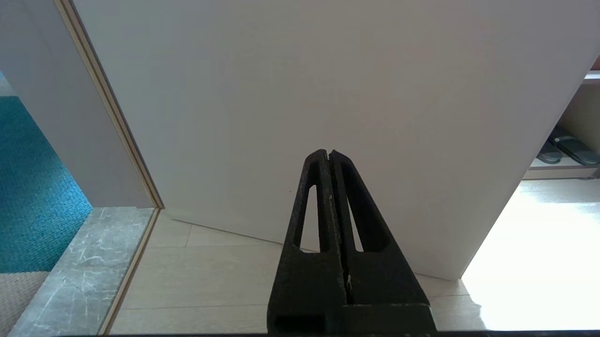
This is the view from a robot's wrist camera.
Operator: What's the depth of the point at x=495, y=72 in this frame?
(A) 65.6 inches (B) 120.7 inches (C) 35.7 inches (D) 19.4 inches
Robot: D
Operator: Say whether the point at x=38, y=68 sits closer to the lens than the point at x=28, y=267 does.
(A) Yes (B) No
Robot: A
Operator: Looking at this photo, what's the depth of the point at x=538, y=251?
(A) 19.3 inches (B) 36.3 inches
Robot: B
